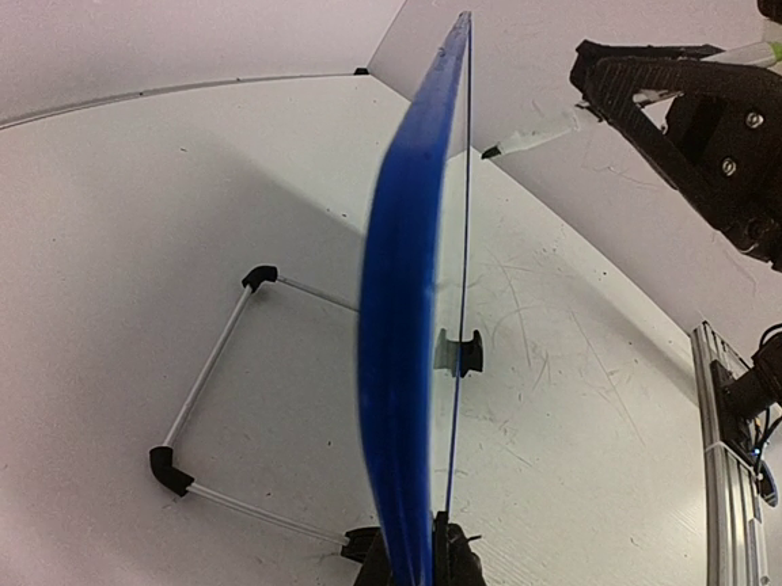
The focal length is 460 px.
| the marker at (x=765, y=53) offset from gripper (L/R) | right: 13.4 centimeters |
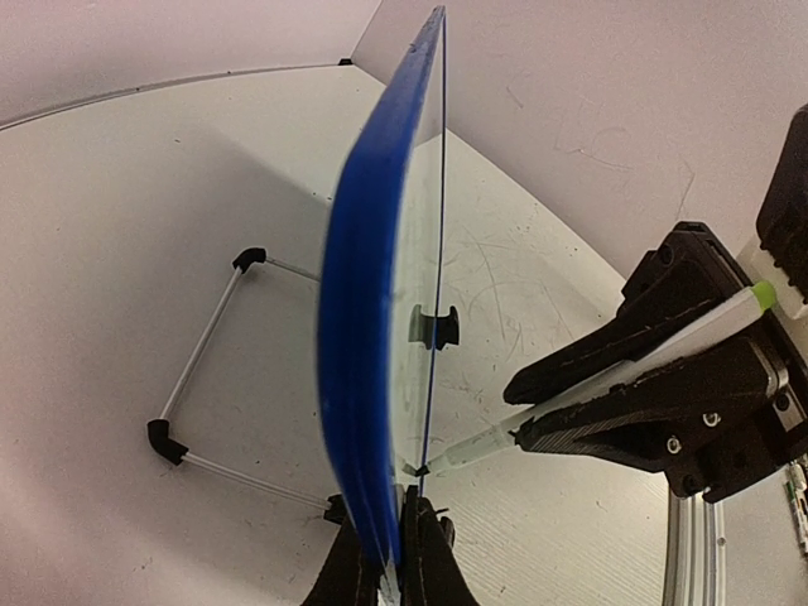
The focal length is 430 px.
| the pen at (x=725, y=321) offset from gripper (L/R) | right: 10.2 centimeters |
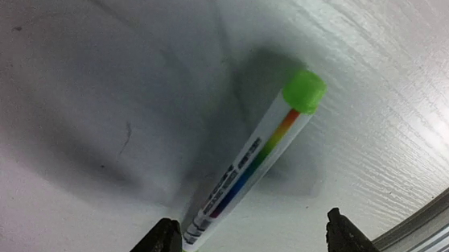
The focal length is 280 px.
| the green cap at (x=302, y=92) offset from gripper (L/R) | right: 1.2 centimeters |
